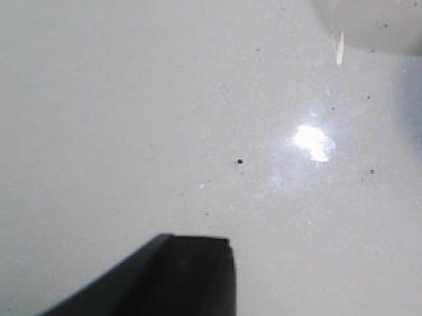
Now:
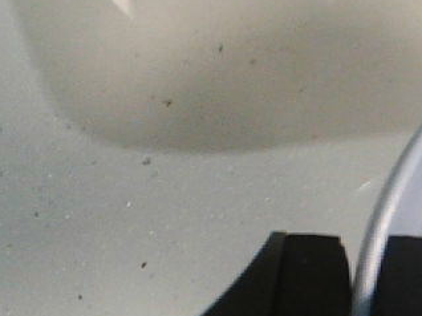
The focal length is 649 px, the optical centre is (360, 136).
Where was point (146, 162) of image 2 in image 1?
[371, 56]
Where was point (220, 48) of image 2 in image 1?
[415, 7]
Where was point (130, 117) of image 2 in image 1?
[364, 34]
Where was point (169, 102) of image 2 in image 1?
[385, 29]
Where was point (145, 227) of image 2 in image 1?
[369, 85]
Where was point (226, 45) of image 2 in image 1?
[418, 5]
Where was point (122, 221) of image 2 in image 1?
[357, 81]
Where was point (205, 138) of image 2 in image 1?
[404, 47]
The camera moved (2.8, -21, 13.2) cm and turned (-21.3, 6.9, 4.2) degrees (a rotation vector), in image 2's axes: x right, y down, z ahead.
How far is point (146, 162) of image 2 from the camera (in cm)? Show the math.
Same point in image 1: (371, 56)
Lens distortion: small
With the camera's turn undone = (371, 56) rotated by (21.3, -6.9, -4.2) degrees = (272, -213)
Parallax in y = -213 - 162 = -375 px
Pixels from centre = -213 - 136 = -349 px
Depth = (focal length * move down - pixels from centre * move ahead) / parallax = (649 * (-21) - (-349) * 13.2) / (-375) = (-13629 - (-4606.8)) / (-375) = -9022.2 / (-375) = 24.1 cm
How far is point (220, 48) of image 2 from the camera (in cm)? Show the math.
Same point in image 1: (415, 7)
Lens distortion: small
With the camera's turn undone = (415, 7) rotated by (21.3, -6.9, -4.2) degrees = (317, -279)
Parallax in y = -279 - 48 = -327 px
Pixels from centre = -279 - 136 = -415 px
Depth = (focal length * move down - pixels from centre * move ahead) / parallax = (649 * (-21) - (-415) * 13.2) / (-327) = (-13629 - (-5478)) / (-327) = -8151 / (-327) = 24.9 cm
